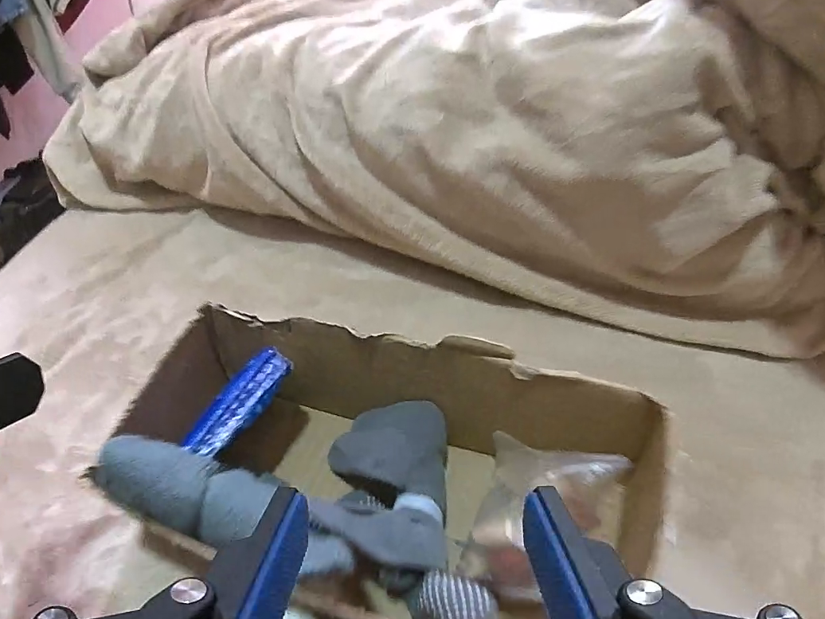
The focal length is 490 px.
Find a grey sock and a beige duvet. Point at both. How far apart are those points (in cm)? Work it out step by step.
Grey sock: pixel (393, 448), depth: about 23.3 cm
Beige duvet: pixel (765, 135), depth: about 25.4 cm
Offset in the image plane: about 33.0 cm
Depth offset = 25.4 - 23.3 = 2.1 cm
Total distance = sqrt(offset in the image plane^2 + depth offset^2) = sqrt(33.0^2 + 2.1^2) = 33.1 cm
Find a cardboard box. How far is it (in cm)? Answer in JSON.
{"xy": [345, 373], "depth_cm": 26.1}
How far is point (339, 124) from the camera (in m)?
0.347
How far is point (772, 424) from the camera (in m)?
0.266
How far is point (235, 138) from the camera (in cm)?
38.8
